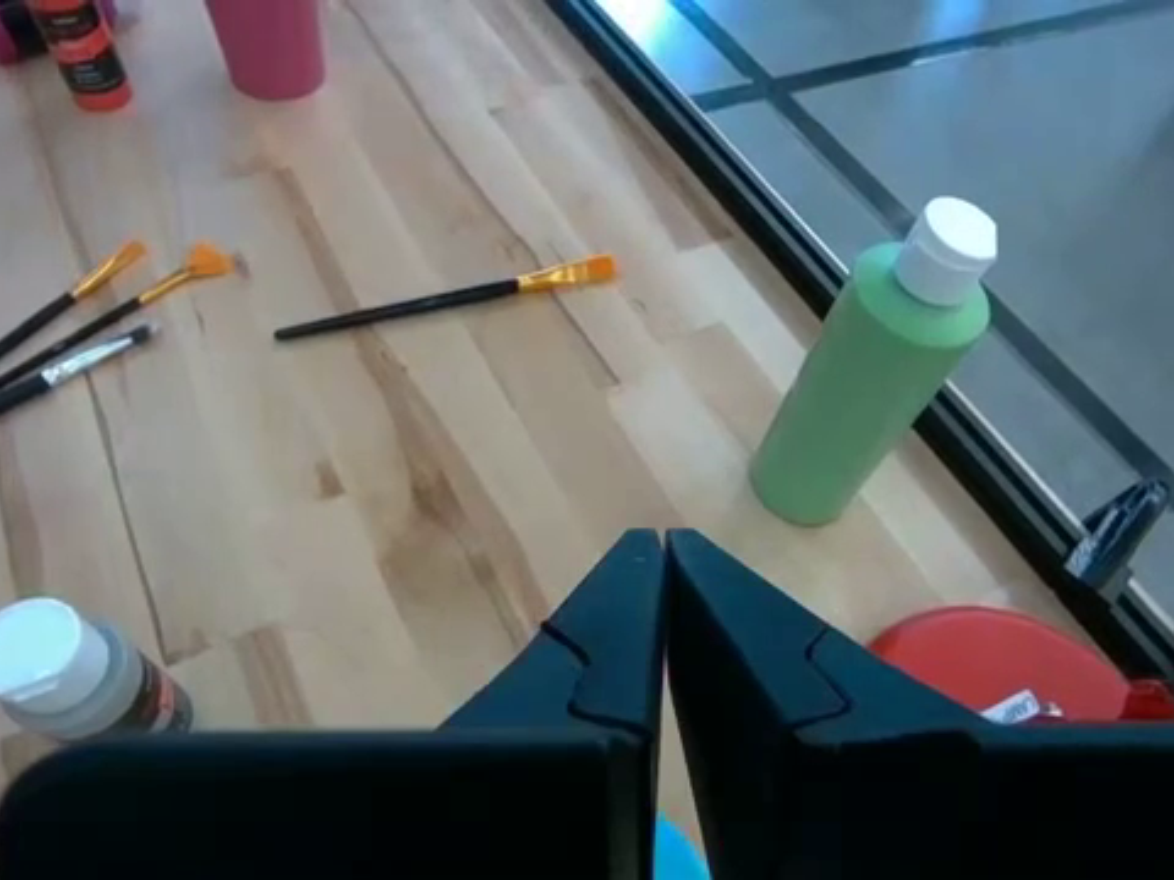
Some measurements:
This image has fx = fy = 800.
[request] Does a 0.9 inches opening suffice to grasp the green bottle across its width? Return a boolean.
[reply] false
[request] Depth of the green bottle from the viewer, in inches? Roughly is fine. Tell me briefly.
[reply] Approximately 11 inches.
